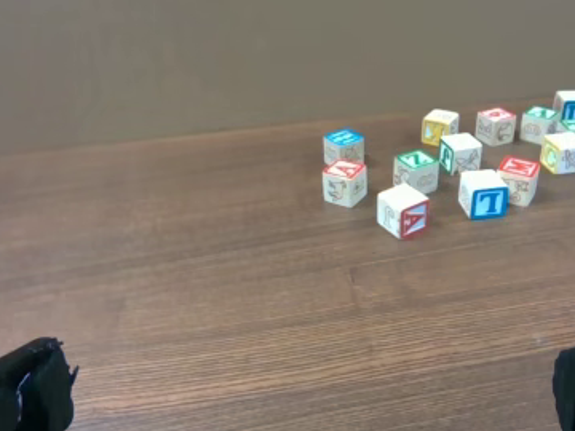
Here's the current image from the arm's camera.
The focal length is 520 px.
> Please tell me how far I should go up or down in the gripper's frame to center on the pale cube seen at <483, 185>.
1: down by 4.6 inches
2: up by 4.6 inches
1
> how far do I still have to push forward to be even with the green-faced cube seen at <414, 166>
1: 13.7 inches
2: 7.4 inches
1
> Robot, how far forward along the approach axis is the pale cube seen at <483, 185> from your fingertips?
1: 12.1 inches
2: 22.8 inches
1
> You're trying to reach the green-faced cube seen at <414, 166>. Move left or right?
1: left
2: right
2
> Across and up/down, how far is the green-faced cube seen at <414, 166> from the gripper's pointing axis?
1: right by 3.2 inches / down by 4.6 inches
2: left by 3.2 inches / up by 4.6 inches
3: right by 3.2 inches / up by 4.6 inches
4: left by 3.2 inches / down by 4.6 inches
1
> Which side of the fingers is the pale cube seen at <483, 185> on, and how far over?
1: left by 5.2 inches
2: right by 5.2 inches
2
